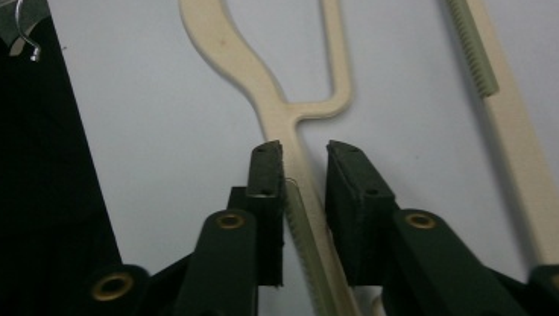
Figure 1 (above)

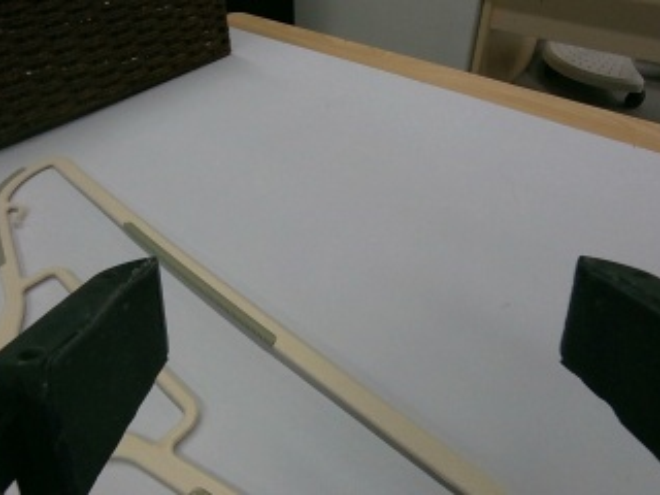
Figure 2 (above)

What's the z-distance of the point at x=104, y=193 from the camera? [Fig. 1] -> 9.8 centimetres.
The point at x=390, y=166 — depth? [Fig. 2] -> 35.6 centimetres.
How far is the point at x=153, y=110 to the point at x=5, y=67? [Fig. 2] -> 12.0 centimetres.
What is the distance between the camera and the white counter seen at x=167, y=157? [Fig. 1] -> 10.1 centimetres.
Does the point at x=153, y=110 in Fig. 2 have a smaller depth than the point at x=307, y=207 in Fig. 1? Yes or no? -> No.
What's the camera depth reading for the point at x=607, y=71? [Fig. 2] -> 159.4 centimetres.
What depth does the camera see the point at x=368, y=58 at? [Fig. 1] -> 11.6 centimetres.
